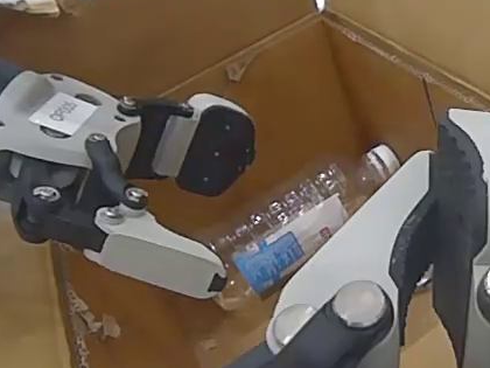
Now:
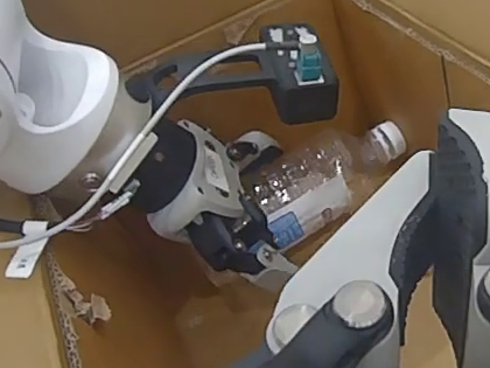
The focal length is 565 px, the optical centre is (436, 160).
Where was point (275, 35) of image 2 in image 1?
moved
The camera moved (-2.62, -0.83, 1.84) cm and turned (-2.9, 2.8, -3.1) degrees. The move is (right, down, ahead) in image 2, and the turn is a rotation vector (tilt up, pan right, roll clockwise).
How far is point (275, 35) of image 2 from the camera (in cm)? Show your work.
Match in image 1: it moved, so can't triangulate
Depth by eye ≈ 34.1 cm
